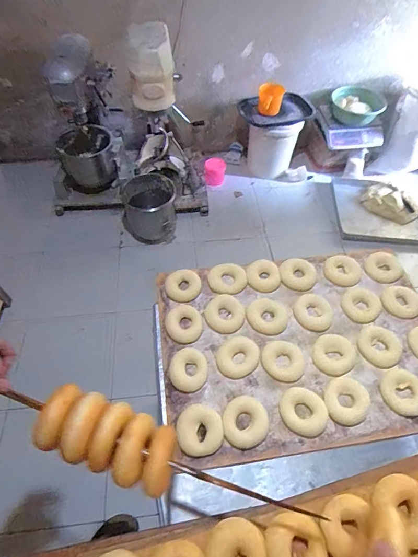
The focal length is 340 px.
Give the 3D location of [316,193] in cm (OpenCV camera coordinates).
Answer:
(66.8, -52.6, 208.9)

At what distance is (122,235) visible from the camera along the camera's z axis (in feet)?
5.91

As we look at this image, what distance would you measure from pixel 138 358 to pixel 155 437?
1087 mm

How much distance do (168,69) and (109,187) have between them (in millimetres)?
668

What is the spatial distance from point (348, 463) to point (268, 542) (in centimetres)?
20.7

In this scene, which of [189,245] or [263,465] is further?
[189,245]

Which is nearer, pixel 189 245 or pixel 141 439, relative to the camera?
pixel 141 439

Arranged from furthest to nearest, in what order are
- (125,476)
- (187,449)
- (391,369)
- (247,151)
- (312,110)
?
1. (247,151)
2. (312,110)
3. (391,369)
4. (187,449)
5. (125,476)

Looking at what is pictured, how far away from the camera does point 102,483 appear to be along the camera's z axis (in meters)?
1.22

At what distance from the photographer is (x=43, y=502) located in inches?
46.84

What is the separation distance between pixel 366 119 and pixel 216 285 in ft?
5.90

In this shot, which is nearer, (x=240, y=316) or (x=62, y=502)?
(x=240, y=316)

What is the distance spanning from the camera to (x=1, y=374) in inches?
19.05

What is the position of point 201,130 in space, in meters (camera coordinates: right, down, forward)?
(-0.042, -0.874, 1.990)

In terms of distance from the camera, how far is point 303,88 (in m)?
2.12

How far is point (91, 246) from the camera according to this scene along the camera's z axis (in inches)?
74.47

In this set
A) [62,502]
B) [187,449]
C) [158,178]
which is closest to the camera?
[187,449]

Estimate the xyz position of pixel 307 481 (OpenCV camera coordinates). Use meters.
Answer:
(0.169, 0.349, 0.580)

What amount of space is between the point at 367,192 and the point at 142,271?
146.6cm

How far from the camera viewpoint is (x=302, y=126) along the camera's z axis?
6.449 feet

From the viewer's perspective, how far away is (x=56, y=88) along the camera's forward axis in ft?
4.58

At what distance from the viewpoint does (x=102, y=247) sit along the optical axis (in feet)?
6.13

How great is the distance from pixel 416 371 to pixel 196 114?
85.68 inches
